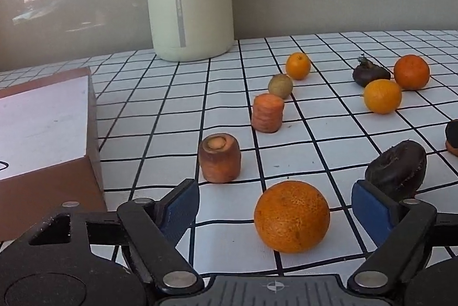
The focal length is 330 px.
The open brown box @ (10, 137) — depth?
Around 26.9 centimeters.
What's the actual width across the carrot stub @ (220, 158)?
Around 2.9 centimeters.
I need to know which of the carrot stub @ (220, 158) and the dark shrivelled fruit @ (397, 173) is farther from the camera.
The carrot stub.
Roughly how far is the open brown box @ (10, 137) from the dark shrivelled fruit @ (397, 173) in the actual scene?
Around 37.4 centimeters.
